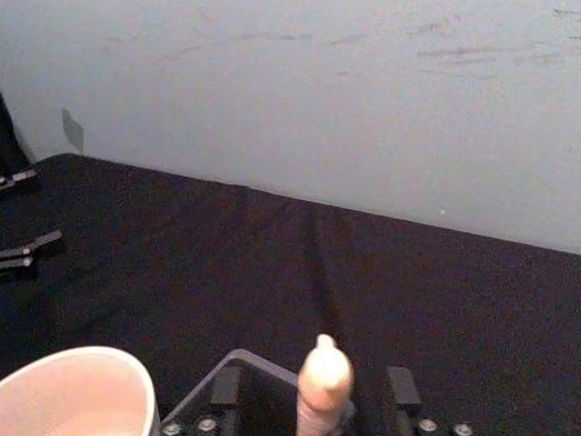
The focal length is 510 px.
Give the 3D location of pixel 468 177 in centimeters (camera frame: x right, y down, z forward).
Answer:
(14.8, -3.4, 42.5)

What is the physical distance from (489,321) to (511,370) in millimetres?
42

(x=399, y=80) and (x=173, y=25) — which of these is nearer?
(x=399, y=80)

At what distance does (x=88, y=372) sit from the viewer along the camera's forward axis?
32.3cm

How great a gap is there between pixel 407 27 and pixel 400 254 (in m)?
0.183

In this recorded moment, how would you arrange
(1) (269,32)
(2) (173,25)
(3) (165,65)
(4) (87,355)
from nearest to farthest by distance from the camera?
(4) (87,355), (1) (269,32), (2) (173,25), (3) (165,65)

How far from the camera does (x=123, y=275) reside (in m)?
0.516

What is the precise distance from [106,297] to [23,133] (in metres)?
0.604

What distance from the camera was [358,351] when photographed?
365mm

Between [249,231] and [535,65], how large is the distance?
0.983ft

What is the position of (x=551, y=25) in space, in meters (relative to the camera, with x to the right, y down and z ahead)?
(0.168, -0.124, 0.326)

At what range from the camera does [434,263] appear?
16.43 inches

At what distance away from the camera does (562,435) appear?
283mm

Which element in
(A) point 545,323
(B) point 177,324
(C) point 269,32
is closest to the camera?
(A) point 545,323

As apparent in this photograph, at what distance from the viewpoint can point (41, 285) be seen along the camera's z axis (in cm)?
53.5

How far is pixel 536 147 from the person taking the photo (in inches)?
14.80

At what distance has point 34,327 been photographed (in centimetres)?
48.3

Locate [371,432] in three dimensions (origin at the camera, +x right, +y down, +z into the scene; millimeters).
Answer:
(50, 134, 313)

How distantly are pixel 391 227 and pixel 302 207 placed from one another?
10.7cm

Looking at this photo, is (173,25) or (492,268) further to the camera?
(173,25)

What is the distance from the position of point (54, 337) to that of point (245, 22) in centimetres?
34.2

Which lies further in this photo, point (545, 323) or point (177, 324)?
point (177, 324)

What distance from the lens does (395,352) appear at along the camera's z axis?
0.356m
